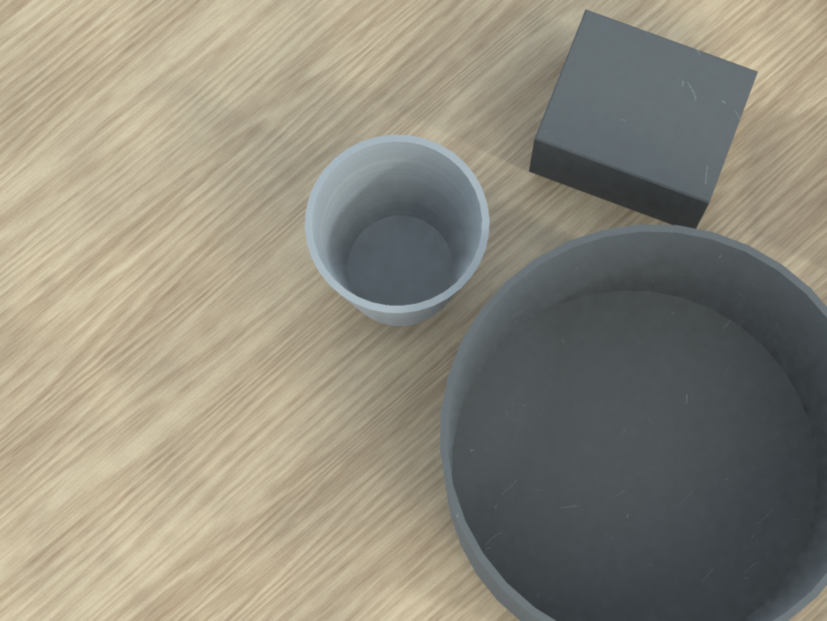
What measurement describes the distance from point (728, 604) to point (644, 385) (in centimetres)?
10.1

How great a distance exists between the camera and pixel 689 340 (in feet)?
2.724

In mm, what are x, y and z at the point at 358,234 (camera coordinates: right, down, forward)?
(-24, -34, 841)

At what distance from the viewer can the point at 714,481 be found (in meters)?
0.816

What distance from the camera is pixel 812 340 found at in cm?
77.0

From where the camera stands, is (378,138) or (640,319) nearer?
(378,138)

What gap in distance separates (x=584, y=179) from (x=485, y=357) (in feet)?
0.298

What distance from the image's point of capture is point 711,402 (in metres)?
0.824

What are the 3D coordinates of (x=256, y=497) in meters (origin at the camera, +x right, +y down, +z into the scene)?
(-0.069, 0.082, 0.821)

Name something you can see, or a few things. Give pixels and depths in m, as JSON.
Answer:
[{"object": "box", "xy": [640, 120], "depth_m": 0.805}]

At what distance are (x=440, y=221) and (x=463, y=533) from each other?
0.165 m

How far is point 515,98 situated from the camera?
0.860 meters

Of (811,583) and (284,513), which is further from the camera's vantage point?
(284,513)

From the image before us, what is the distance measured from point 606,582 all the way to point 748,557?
0.062 m

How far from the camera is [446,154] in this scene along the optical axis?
0.774 meters

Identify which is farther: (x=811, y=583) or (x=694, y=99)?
(x=694, y=99)

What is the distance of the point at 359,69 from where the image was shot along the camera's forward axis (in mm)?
864

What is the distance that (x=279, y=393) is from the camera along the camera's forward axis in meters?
0.831
